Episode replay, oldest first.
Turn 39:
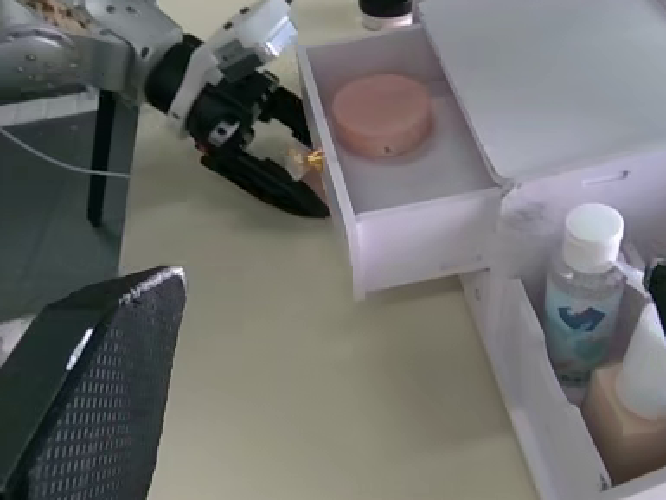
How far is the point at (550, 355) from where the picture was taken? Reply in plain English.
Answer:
About 307mm from the camera.
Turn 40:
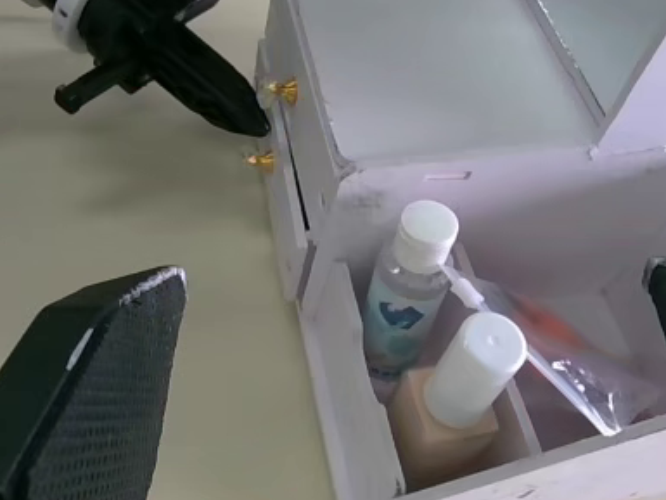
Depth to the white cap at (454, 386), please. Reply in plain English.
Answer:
That's 241mm.
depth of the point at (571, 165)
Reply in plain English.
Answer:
Maybe 283mm.
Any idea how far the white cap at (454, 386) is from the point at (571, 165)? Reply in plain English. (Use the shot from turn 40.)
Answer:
That's roughly 111mm.
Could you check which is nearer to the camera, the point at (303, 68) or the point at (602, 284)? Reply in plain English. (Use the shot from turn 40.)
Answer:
Closer: the point at (303, 68)
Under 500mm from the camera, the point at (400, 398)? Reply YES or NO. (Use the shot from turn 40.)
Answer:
YES
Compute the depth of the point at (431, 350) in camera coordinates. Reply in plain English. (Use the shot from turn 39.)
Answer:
I'd say 367mm.
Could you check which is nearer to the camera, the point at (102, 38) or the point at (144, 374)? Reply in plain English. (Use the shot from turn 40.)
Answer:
Going with the point at (144, 374).
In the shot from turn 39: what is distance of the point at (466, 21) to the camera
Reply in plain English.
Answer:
About 360mm from the camera.
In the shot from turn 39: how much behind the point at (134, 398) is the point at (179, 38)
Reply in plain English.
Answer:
Just about 335mm.
